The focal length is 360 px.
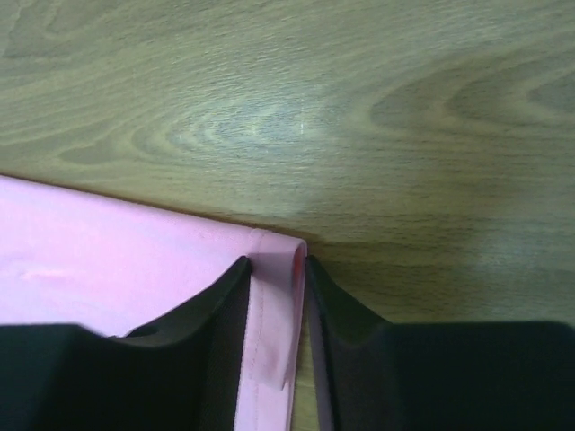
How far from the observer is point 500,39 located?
10.8cm

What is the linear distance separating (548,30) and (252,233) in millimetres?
124

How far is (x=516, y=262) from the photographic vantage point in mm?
123

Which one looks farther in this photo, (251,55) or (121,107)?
(121,107)

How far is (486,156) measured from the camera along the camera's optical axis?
0.118 meters

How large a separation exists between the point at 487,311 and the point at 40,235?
0.243 m

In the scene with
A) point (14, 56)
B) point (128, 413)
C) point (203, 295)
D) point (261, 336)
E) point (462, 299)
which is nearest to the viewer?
point (128, 413)

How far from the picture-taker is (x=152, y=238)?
0.585 ft

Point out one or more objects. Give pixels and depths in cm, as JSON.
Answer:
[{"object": "folded-over hem", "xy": [109, 243], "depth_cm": 19.2}]

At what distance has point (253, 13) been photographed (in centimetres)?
13.6

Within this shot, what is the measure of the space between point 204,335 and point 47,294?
213 millimetres

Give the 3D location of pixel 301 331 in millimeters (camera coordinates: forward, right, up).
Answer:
(162, 6, -52)

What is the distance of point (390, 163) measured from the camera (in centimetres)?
13.1

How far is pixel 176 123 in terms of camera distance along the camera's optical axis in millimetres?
164

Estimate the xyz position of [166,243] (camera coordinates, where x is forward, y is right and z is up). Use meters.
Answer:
(0.175, -0.061, -0.013)

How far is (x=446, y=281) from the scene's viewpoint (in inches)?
5.28

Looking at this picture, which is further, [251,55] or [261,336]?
[261,336]

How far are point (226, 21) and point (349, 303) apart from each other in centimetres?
11.9
